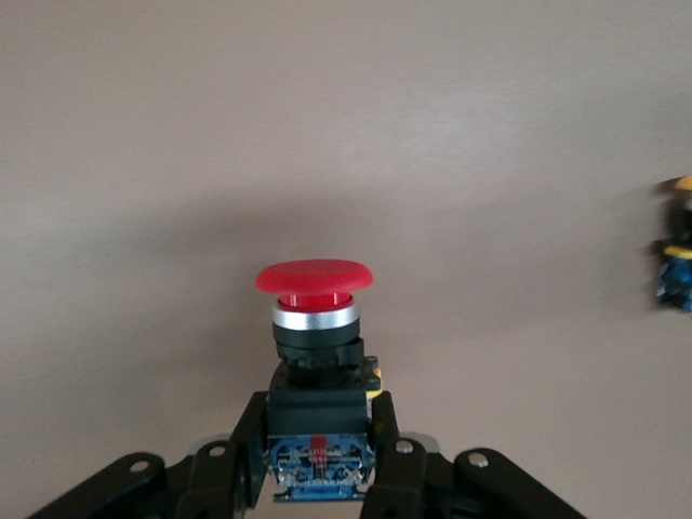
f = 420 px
> Of pixel (207, 266) and the red-capped button at pixel (314, 323), which one is farther from the camera?
A. pixel (207, 266) B. the red-capped button at pixel (314, 323)
A.
> Of pixel (524, 67) and pixel (627, 389), which one is farther from the camera?
A. pixel (524, 67) B. pixel (627, 389)
B.
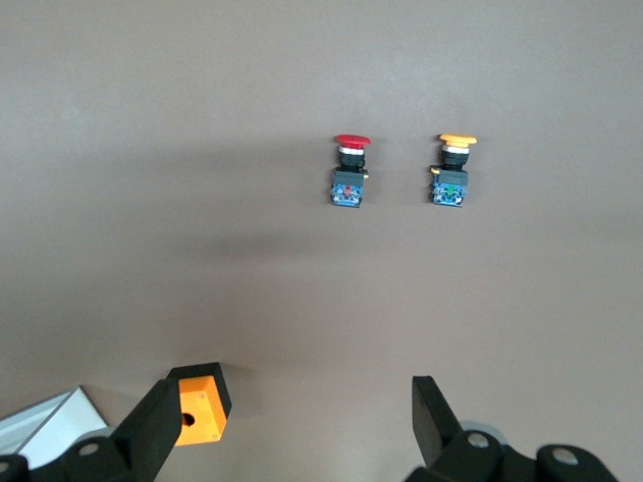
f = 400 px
> Of the red button at pixel (350, 171) and pixel (311, 377), which one is farther from the camera?
A. pixel (311, 377) B. the red button at pixel (350, 171)
A.
> Of pixel (162, 141) and pixel (129, 403), which one is farther from the camera?
A. pixel (162, 141) B. pixel (129, 403)
B.
